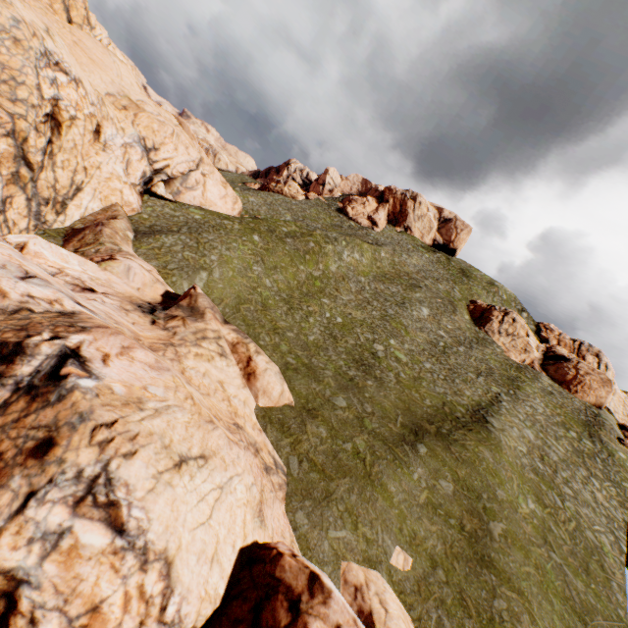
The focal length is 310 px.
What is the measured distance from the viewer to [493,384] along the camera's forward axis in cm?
3775

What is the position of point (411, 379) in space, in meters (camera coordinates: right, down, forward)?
(10.01, 6.69, 32.19)

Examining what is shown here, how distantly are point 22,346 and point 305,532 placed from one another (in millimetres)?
12820

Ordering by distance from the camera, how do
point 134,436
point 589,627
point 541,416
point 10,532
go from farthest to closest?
point 541,416, point 589,627, point 134,436, point 10,532

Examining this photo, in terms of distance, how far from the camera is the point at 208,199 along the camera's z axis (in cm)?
4297

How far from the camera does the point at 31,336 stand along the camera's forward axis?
938 cm

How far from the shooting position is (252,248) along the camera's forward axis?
36875 millimetres

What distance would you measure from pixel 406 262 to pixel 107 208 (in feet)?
176

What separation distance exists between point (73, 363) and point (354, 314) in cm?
3385

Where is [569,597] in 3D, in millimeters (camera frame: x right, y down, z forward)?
(13979, 15482, 17172)

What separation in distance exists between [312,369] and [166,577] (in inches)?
769

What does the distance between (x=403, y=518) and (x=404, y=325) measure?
95.0 feet

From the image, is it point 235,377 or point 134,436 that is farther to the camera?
point 235,377

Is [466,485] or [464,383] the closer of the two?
[466,485]

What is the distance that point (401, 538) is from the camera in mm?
15883

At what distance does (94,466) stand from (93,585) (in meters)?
2.47

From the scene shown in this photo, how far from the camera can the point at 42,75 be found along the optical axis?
20.6 m

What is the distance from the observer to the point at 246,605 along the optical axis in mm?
8336

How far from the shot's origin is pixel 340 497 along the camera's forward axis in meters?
16.2

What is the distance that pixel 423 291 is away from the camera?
56.5 meters

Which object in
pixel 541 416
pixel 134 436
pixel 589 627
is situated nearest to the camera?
pixel 134 436

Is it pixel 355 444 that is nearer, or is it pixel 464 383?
pixel 355 444

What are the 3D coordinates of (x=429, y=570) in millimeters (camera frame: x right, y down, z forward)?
(5534, 12315, 15070)
